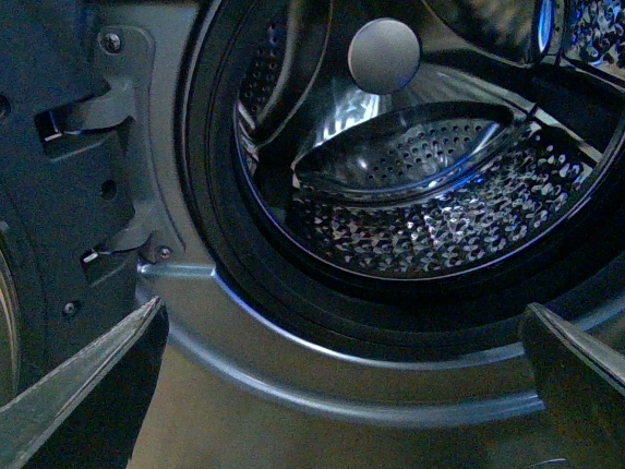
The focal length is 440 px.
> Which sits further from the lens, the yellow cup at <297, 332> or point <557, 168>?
can't see any yellow cup
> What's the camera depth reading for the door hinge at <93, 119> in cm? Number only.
23.8
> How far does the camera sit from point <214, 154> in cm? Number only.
29.2
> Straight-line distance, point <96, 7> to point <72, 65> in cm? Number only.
4.8
